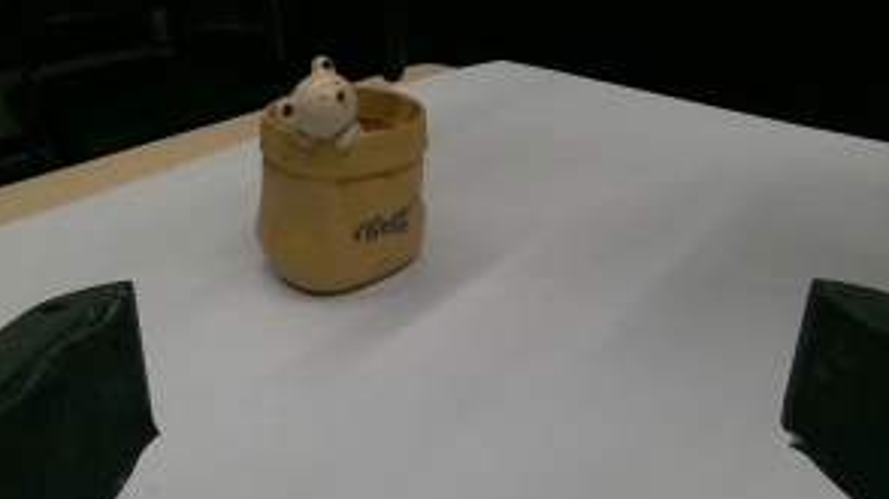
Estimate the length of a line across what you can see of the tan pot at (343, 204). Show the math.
True size ≈ 7.2 cm
Edges: (264, 190), (418, 190)
Size in the image = 418 − 264 = 154 px
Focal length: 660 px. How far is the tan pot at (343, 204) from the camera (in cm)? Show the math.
Distance from the camera = focal length × true size ÷ size in the image = 660 × 7.2 ÷ 154 = 30.9 cm
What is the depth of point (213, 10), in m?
1.850
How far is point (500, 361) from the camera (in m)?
0.281
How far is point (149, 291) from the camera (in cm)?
31.7
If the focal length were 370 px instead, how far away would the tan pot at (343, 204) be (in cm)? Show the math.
Distance from the camera = focal length × true size ÷ size in the image = 370 × 7.2 ÷ 154 = 17.3 cm
